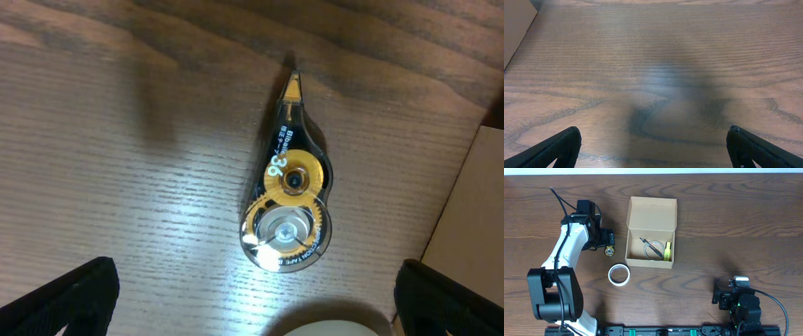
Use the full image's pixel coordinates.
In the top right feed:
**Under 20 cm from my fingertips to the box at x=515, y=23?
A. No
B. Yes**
A. No

